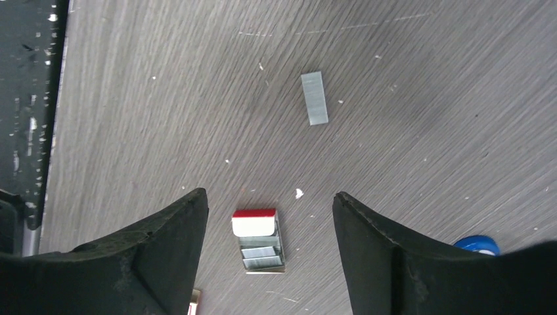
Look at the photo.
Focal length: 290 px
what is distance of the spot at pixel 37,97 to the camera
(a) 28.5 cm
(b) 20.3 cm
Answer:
b
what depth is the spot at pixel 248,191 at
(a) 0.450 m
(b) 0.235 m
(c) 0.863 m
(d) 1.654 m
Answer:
b
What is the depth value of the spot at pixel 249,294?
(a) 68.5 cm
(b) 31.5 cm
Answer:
b
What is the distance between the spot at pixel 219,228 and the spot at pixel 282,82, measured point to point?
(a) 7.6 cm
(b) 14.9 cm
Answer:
b
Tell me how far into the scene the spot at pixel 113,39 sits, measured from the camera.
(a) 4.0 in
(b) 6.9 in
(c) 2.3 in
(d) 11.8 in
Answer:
b
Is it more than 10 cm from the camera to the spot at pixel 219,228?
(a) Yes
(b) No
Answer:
a
